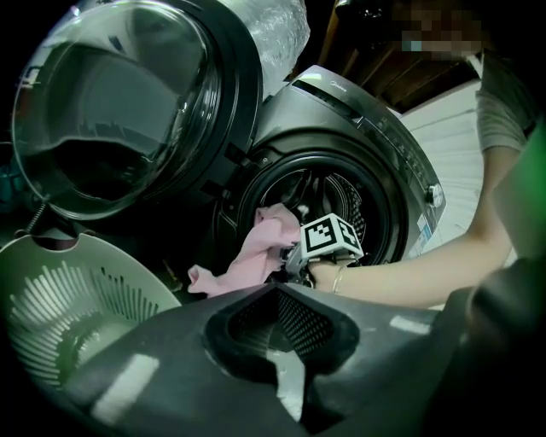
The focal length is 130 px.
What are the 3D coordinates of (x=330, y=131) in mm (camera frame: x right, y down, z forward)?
(121, -189, 229)

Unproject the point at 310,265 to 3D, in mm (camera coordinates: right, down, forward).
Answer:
(60, 75, 197)

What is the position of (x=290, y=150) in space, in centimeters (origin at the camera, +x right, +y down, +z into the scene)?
(3.7, -15.1, 26.0)

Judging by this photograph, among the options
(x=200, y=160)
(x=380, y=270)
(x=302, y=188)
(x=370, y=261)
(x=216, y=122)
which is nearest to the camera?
(x=380, y=270)

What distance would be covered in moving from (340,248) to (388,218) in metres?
0.207

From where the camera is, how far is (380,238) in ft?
0.882

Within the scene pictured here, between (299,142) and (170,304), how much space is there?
37.7cm

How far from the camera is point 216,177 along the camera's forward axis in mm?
225

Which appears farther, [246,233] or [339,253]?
[246,233]

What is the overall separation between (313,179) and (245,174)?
51.3cm

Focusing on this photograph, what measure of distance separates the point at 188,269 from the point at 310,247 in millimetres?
408

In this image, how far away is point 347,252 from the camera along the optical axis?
18.0 centimetres

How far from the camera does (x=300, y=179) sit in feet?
2.214

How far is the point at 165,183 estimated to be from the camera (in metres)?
0.172

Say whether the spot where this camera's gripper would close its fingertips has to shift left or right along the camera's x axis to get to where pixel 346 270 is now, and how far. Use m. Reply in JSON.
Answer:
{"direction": "right", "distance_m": 0.099}

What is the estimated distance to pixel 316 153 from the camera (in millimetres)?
254

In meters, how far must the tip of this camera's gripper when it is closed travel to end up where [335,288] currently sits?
0.107

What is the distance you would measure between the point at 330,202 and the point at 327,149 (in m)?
0.481

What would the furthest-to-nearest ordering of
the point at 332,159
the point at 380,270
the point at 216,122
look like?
the point at 332,159, the point at 216,122, the point at 380,270

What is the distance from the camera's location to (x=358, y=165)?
9.59 inches

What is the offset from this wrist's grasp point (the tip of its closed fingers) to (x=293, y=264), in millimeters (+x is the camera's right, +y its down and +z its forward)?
(25, 22, 99)

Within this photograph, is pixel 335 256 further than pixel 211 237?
No

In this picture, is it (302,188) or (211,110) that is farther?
(302,188)

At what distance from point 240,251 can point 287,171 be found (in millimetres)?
230

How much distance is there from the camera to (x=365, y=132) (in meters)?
0.215

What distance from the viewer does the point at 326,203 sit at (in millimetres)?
674

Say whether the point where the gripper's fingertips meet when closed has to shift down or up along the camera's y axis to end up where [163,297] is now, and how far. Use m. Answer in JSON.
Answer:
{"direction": "down", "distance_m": 0.064}
